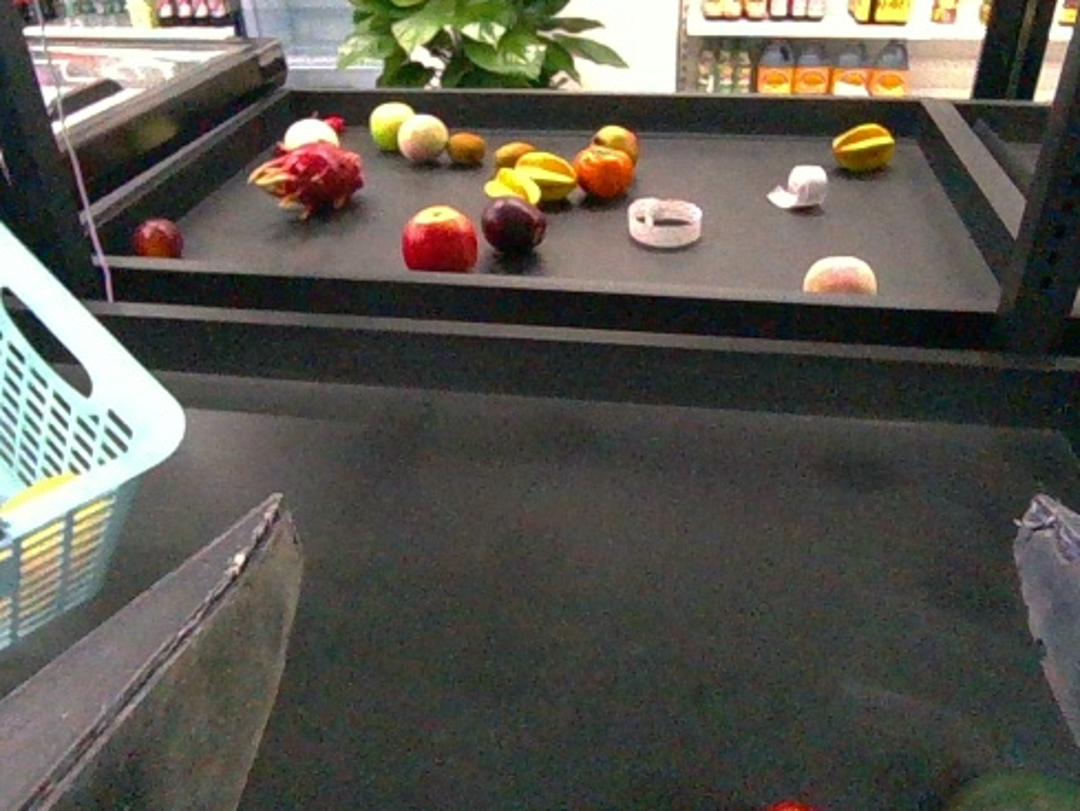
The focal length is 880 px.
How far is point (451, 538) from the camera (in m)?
0.711
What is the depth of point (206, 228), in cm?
123.4
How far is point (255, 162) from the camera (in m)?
1.456
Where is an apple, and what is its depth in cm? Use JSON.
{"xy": [440, 237], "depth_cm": 106.7}
